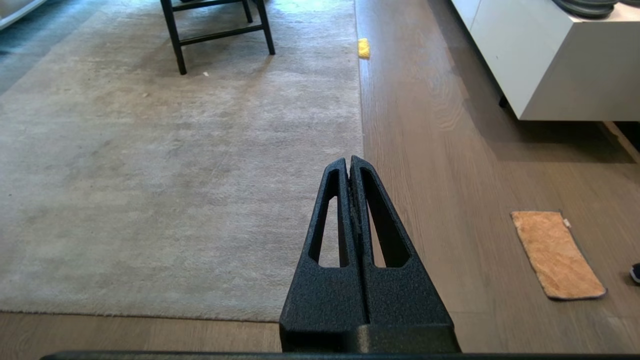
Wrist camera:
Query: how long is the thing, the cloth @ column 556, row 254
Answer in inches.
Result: ~9.6 in
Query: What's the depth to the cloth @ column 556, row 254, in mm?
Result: ~811 mm
